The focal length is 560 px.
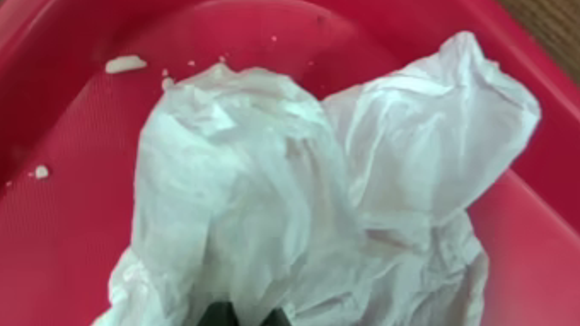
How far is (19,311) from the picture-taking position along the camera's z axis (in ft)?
0.302

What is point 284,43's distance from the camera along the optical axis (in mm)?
98

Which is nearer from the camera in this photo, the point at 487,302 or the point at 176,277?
the point at 176,277

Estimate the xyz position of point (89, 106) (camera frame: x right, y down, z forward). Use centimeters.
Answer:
(-3.3, -0.9, 9.0)

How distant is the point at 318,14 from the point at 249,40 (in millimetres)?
13

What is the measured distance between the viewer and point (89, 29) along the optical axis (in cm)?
8.2

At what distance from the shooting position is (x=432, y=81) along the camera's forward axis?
95 mm

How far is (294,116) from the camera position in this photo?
90 millimetres

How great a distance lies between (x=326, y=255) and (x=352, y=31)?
0.132 ft

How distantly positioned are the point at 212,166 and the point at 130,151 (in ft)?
0.053

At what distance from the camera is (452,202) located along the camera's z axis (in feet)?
0.330

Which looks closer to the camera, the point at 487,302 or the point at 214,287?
the point at 214,287

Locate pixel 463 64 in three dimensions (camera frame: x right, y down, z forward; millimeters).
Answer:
(29, -17, 94)

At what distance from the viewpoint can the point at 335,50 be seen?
101mm

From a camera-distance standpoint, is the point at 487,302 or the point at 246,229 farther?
the point at 487,302

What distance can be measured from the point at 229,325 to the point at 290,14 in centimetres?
5.3

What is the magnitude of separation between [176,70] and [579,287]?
101 millimetres

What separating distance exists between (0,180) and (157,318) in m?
0.034

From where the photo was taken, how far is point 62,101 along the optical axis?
8.7 centimetres

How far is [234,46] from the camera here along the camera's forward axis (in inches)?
3.75

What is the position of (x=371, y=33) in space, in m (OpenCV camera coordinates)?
(0.015, -0.024, 0.102)
